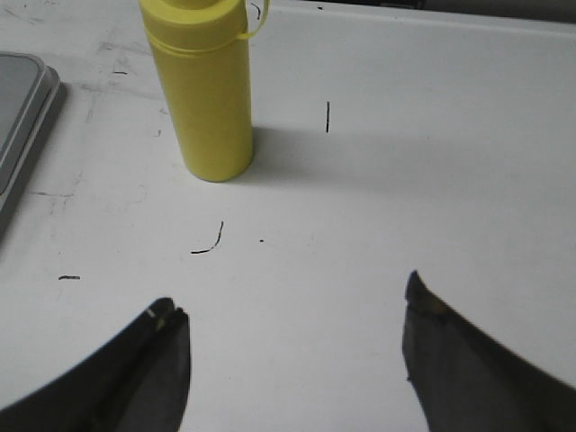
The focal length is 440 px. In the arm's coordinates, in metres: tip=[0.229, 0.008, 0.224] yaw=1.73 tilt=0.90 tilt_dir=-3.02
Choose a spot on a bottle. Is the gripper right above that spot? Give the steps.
Bottle: pixel (199, 38)
Spot straight below the gripper: (284, 417)
Offset right in the picture ≈ -0.047 m
Offset up in the picture ≈ 0.178 m
Picture right, in the arm's axes = (cos(yaw), sin(yaw)) = (cos(1.73), sin(1.73)) = (-0.159, 0.987)
Picture up, in the arm's axes = (-sin(yaw), cos(yaw)) = (-0.987, -0.159)
Move = offset right × picture right + offset up × picture up = -0.047 × (-0.159, 0.987) + 0.178 × (-0.987, -0.159) = (-0.168, -0.075) m
Target = tip + move = (0.229, 0.008) + (-0.168, -0.075) = (0.061, -0.067) m
Length of the move = √((-0.168)² + (-0.075)²) = 0.184 m
Lined up (within 0.02 m)? 0.184 ≥ 0.02, so no
